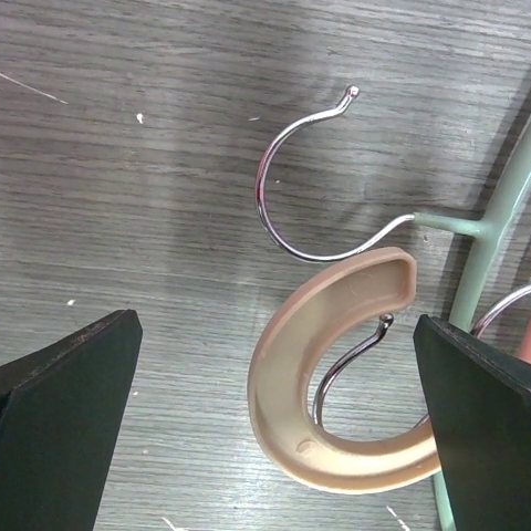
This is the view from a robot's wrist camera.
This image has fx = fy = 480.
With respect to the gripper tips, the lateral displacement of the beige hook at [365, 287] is 0.03 meters right.
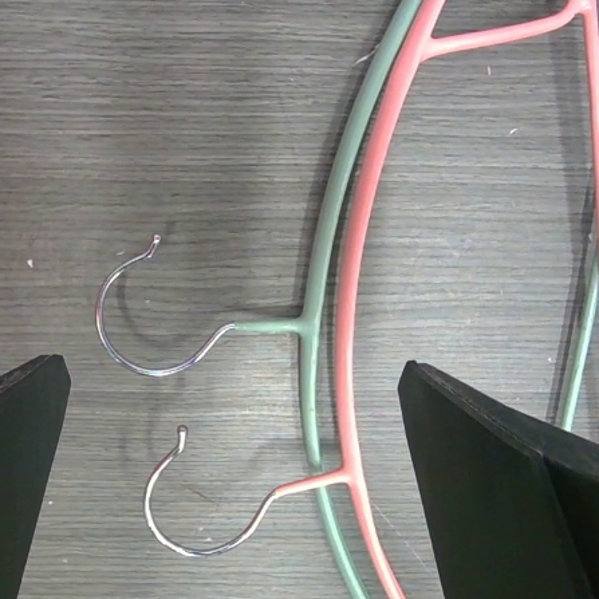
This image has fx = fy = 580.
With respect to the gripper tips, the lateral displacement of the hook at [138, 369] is 0.04 meters left.
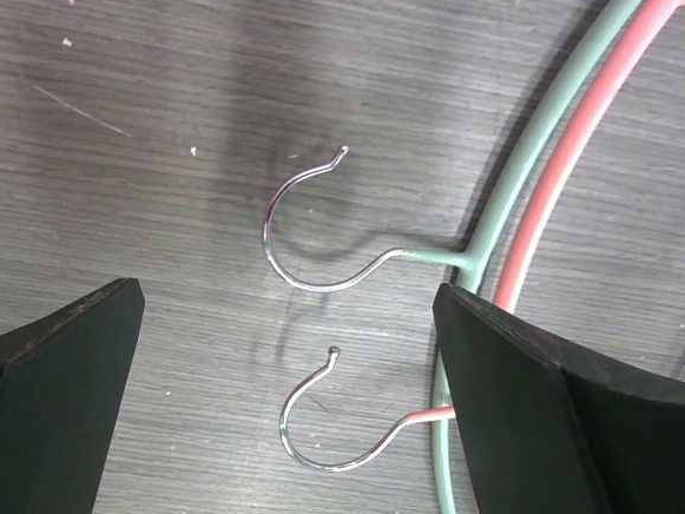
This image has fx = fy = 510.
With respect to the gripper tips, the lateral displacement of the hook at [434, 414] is 0.07 meters right.
